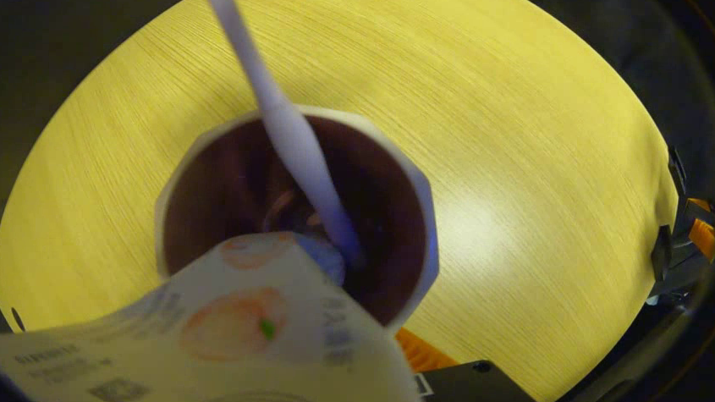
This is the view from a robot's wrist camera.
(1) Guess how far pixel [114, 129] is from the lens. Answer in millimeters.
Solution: About 167 millimeters.
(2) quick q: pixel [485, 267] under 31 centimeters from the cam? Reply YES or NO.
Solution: YES.
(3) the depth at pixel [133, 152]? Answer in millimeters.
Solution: About 167 millimeters.
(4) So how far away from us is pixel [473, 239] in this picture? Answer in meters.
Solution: About 0.176 meters.
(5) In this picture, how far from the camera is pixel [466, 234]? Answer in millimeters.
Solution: About 176 millimeters.
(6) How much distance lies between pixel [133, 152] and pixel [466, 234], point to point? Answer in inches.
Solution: About 10.7 inches.
